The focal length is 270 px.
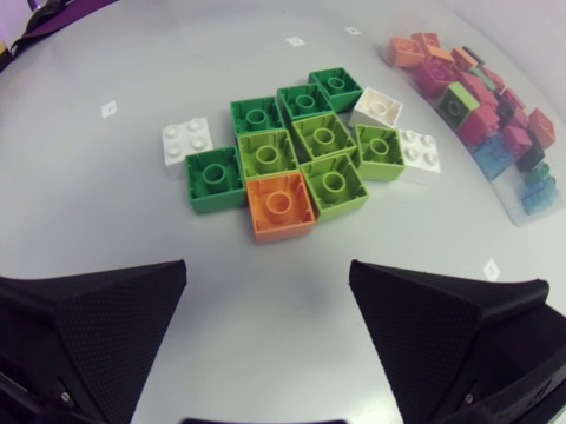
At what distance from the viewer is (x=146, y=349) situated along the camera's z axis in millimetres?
62

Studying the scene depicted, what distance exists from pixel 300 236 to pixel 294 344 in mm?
63

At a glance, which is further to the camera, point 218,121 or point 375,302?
point 218,121

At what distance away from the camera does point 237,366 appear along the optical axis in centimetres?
12.7

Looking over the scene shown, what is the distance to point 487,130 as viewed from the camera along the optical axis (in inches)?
6.49

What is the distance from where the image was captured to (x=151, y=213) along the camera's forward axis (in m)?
0.157

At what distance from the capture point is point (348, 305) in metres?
0.144

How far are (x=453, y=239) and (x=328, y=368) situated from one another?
0.397 ft

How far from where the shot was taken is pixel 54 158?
0.555 feet

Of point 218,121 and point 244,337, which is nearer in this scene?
point 244,337

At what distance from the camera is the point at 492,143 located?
16.6 cm

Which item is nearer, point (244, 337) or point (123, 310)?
point (123, 310)

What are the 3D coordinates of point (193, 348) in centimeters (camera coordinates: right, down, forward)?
(-4.8, 7.6, 12.9)

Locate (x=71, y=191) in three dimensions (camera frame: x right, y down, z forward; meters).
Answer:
(-0.162, -0.014, 0.159)

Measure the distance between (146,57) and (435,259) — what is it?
1.061 ft

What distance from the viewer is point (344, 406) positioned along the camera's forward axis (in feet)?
0.393

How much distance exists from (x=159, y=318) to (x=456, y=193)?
21.0cm
